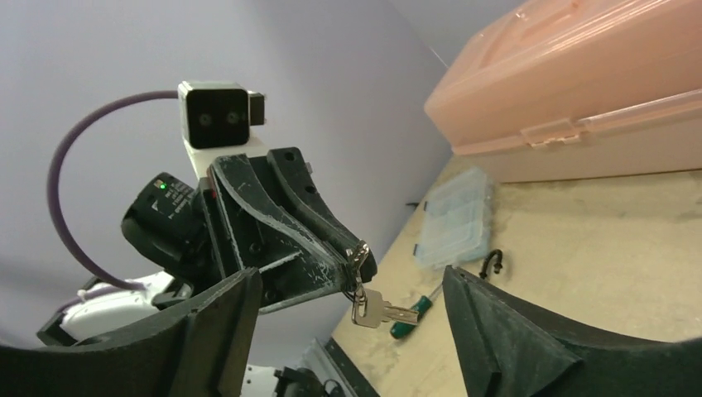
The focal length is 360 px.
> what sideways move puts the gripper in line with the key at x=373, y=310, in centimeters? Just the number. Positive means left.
-1.0
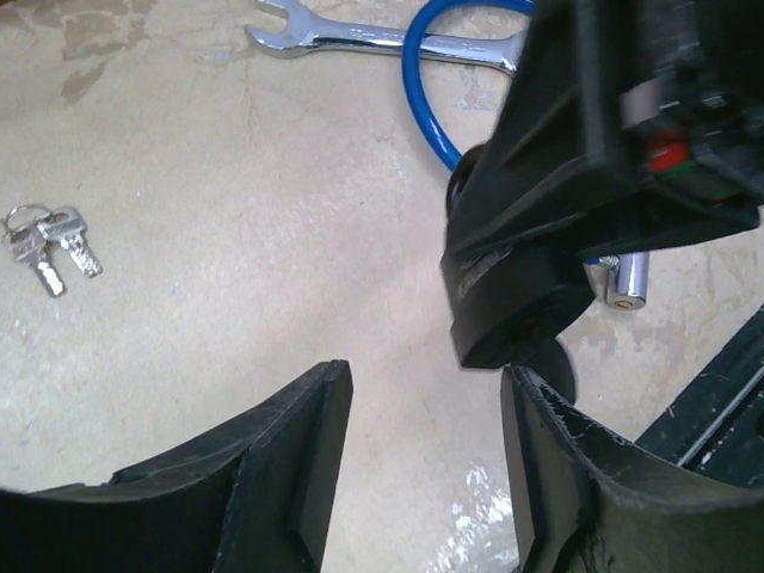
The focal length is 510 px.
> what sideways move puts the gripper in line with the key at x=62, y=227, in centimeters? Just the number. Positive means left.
19.8
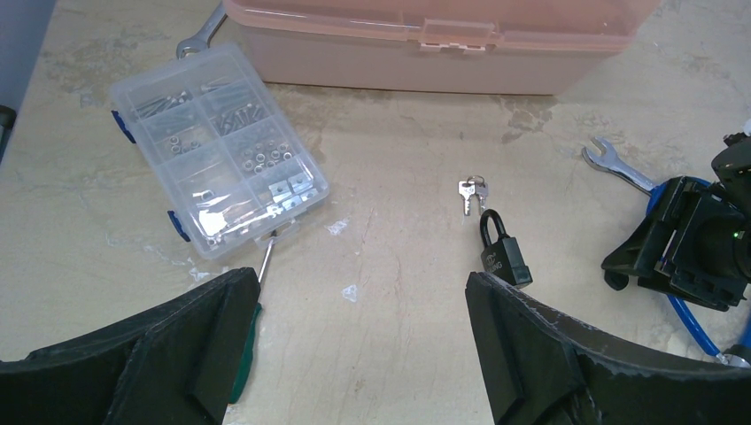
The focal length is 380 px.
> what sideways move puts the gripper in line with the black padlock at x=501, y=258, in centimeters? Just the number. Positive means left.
-12.7
